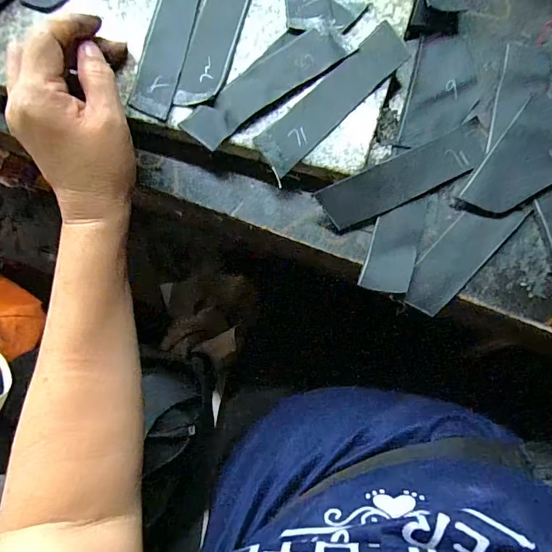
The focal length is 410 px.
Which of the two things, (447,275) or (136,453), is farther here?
(136,453)

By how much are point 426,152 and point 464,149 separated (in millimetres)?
24

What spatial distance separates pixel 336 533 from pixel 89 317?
20.1cm

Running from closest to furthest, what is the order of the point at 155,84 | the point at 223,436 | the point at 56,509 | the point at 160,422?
the point at 56,509 → the point at 155,84 → the point at 160,422 → the point at 223,436

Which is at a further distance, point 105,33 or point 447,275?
point 105,33

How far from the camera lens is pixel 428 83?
28.2 centimetres

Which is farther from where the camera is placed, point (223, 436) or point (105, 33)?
point (223, 436)

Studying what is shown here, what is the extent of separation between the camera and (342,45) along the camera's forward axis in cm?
27.1

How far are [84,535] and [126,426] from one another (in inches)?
2.58

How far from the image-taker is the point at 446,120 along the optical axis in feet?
0.90

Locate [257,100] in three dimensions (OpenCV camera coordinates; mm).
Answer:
(-12, -115, 271)

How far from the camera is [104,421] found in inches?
10.65

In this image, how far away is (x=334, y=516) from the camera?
244 millimetres

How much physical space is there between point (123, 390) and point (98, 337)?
0.04 meters

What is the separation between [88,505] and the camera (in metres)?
0.26

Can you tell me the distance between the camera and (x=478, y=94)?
0.905 ft

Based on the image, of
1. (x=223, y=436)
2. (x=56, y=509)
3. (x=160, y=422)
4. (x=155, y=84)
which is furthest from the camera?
(x=223, y=436)

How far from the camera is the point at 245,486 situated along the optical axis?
13.09 inches

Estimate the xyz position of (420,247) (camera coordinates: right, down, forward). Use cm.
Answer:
(9.1, -1.8, 26.1)

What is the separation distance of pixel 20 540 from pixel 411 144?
339mm

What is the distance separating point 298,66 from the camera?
10.68 inches

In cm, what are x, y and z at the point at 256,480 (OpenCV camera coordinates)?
(-1.6, 16.3, 32.9)

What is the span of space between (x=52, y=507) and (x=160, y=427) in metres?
0.15
